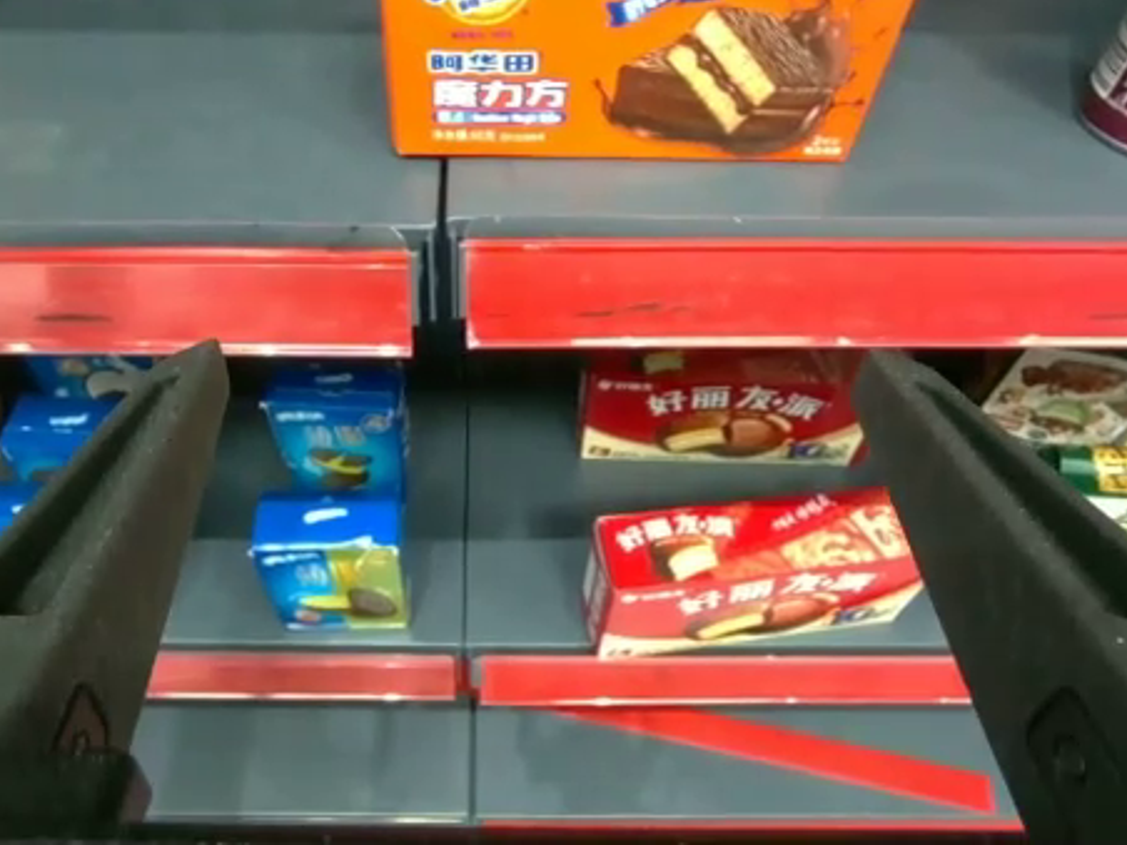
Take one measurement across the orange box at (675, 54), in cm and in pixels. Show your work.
Actual size ≈ 17.1 cm
Opposite edges: (387, 54), (891, 54)
Apparent size = 891 - 387 = 504 px
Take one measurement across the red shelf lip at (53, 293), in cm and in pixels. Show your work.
Actual size ≈ 4.0 cm
Opposite edges: (53, 246), (53, 351)
Apparent size = 351 - 246 = 105 px
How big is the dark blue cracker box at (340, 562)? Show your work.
Actual size ≈ 9.6 cm
Opposite edges: (255, 562), (400, 562)
Apparent size = 400 - 255 = 145 px
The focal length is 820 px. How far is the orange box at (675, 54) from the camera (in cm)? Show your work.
Depth = focal length · actual size / apparent size = 820 · 17.1 / 504 = 27.8 cm
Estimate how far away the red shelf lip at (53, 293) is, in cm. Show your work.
Depth = focal length · actual size / apparent size = 820 · 4.0 / 105 = 31.2 cm
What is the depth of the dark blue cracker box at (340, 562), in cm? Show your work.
Depth = focal length · actual size / apparent size = 820 · 9.6 / 145 = 54.3 cm
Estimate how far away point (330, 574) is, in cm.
55.7
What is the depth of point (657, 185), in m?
0.299
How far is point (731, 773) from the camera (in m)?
0.915
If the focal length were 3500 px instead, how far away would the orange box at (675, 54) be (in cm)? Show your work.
Depth = focal length · actual size / apparent size = 3500 · 17.1 / 504 = 118.8 cm
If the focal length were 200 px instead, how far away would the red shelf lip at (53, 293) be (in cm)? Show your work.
Depth = focal length · actual size / apparent size = 200 · 4.0 / 105 = 7.6 cm
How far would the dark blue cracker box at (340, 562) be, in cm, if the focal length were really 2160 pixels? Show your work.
Depth = focal length · actual size / apparent size = 2160 · 9.6 / 145 = 143.0 cm
